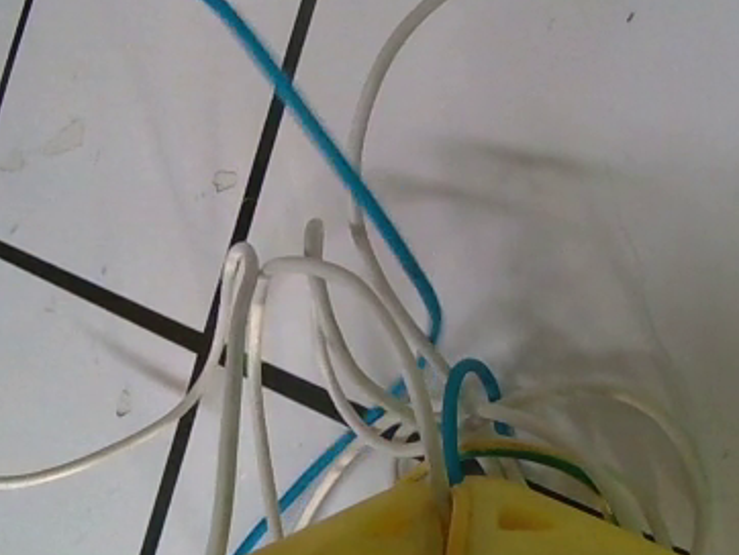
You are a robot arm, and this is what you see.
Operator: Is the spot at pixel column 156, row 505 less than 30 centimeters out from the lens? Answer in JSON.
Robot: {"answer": true}
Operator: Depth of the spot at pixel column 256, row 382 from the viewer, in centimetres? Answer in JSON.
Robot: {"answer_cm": 14.1}
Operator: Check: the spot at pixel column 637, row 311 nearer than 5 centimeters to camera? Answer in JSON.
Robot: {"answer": false}
